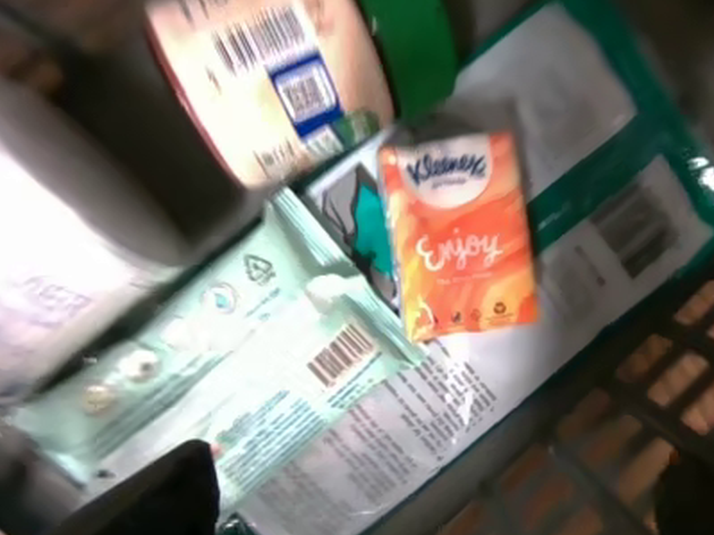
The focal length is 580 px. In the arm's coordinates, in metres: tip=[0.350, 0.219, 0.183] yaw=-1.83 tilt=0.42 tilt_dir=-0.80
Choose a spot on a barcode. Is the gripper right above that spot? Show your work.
Barcode: at (351, 346)
Going straight down, the gripper lands at: (362, 325)
Error right in the image ≈ -0.004 m
Error up in the image ≈ -0.007 m
Image right, in the arm's axes = (cos(yaw), sin(yaw)) = (cos(-1.83), sin(-1.83)) = (-0.256, -0.967)
Image up, in the arm's axes = (-sin(yaw), cos(yaw)) = (0.967, -0.256)
Move = error right × image right + error up × image up = -0.004 × (-0.256, -0.967) + (-0.007) × (0.967, -0.256) = (-0.006, 0.006) m
Target = tip + move = (0.350, 0.219) + (-0.006, 0.006) = (0.344, 0.225) m
Distance to move = √((-0.006)² + 0.006²) = 0.008 m
Lined up (within 0.02 m)? 0.008 < 0.02, so yes
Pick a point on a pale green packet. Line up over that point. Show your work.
Pale green packet: at (274, 340)
Going straight down, the gripper lands at: (362, 325)
Error right in the image ≈ -0.033 m
Error up in the image ≈ -0.005 m
Image right, in the arm's axes = (cos(yaw), sin(yaw)) = (cos(-1.83), sin(-1.83)) = (-0.256, -0.967)
Image up, in the arm's axes = (-sin(yaw), cos(yaw)) = (0.967, -0.256)
Move = error right × image right + error up × image up = -0.033 × (-0.256, -0.967) + (-0.005) × (0.967, -0.256) = (0.004, 0.033) m
Target = tip + move = (0.350, 0.219) + (0.004, 0.033) = (0.354, 0.252) m
Distance to move = √(0.004² + 0.033²) = 0.033 m
Already lined up (within 0.02 m)? 0.033 ≥ 0.02, so no
